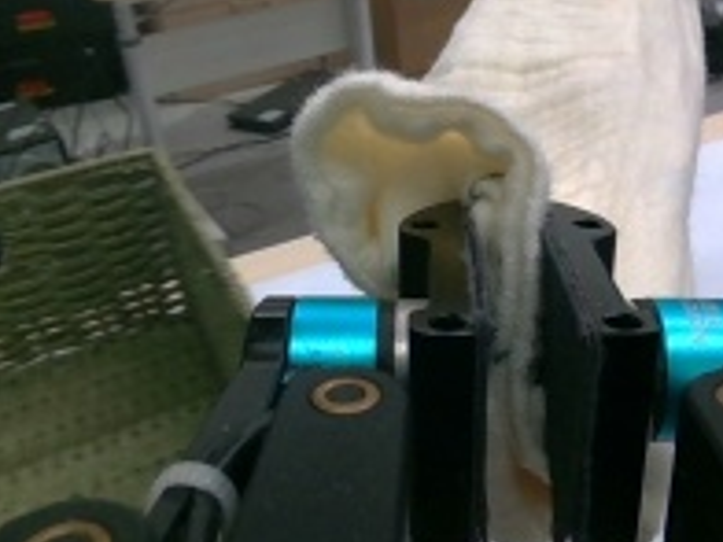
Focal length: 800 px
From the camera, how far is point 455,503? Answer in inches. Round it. 3 in.
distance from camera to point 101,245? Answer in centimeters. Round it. 47 cm.
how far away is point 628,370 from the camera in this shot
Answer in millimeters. 75 mm.
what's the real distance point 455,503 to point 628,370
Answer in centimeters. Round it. 2 cm.
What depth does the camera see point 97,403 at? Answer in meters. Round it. 0.45 m.
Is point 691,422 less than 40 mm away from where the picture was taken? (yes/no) No.
